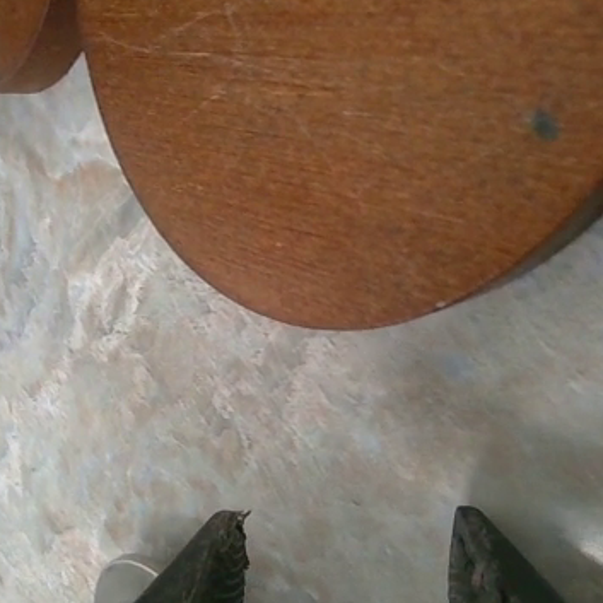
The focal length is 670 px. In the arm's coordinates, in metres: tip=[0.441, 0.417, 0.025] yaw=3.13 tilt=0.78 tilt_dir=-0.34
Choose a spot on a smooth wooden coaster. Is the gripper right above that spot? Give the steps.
Smooth wooden coaster: pixel (373, 98)
Spot straight below the gripper: (406, 507)
Error right in the picture ≈ 0.002 m
Error up in the picture ≈ 0.060 m
Picture right, in the arm's axes = (cos(yaw), sin(yaw)) = (cos(3.13), sin(3.13)) = (-1.000, 0.012)
Picture up, in the arm's axes = (-sin(yaw), cos(yaw)) = (-0.012, -1.000)
Move = error right × picture right + error up × picture up = 0.002 × (-1.000, 0.012) + 0.060 × (-0.012, -1.000) = (-0.003, -0.060) m
Target = tip + move = (0.441, 0.417) + (-0.003, -0.060) = (0.438, 0.357) m
Length of the move = √((-0.003)² + (-0.060)²) = 0.060 m
Lined up (within 0.02 m)? 0.060 ≥ 0.02, so no
